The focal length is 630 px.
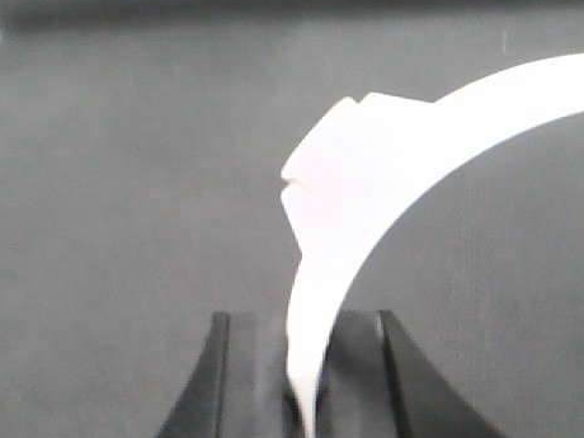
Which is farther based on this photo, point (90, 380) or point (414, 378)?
point (90, 380)

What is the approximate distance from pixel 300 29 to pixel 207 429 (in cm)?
78.9

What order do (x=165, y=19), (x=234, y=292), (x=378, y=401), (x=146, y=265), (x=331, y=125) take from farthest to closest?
(x=165, y=19) > (x=146, y=265) > (x=234, y=292) > (x=331, y=125) > (x=378, y=401)

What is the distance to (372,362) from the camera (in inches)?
3.87

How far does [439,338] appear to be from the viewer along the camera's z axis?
16.24 inches

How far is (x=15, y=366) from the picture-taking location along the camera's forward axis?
453 mm

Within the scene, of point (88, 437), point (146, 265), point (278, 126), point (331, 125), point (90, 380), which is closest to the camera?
point (331, 125)

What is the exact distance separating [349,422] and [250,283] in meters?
0.40

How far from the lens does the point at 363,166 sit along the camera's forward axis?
11.4cm

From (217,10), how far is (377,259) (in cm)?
56.0

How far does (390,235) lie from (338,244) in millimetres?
388

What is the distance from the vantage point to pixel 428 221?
0.50 meters

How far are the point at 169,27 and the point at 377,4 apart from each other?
0.30m

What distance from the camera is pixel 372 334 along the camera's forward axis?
4.12 inches

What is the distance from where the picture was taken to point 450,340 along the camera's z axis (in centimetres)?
41.0

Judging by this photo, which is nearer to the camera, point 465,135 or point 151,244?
point 465,135

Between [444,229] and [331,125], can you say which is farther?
[444,229]

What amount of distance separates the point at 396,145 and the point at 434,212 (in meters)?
0.41

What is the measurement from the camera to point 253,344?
0.10 m

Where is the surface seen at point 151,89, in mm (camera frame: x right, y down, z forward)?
(-171, -158, 762)

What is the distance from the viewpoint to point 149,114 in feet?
2.34

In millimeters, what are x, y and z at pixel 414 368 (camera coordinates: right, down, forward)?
(18, 22, 95)

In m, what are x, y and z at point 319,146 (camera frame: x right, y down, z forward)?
(0.005, -0.014, 0.121)
